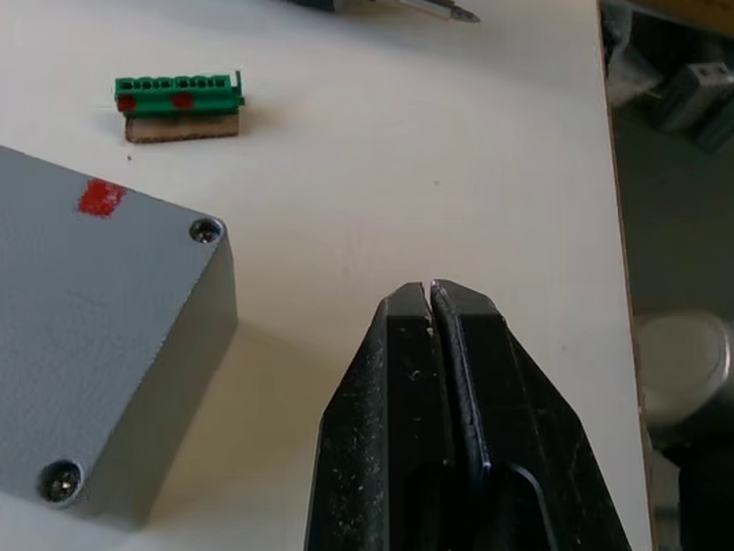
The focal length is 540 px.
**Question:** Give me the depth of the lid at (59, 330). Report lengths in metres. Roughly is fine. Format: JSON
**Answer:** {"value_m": 0.12}

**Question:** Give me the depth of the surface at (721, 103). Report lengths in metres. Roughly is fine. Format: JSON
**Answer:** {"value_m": 1.18}

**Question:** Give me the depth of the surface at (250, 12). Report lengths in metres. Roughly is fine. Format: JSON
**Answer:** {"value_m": 0.26}

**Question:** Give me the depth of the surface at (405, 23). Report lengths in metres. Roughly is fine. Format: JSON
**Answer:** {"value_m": 0.28}

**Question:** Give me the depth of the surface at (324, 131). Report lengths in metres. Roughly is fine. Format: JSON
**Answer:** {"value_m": 0.23}

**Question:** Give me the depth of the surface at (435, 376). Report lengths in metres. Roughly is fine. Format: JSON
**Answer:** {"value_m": 0.07}

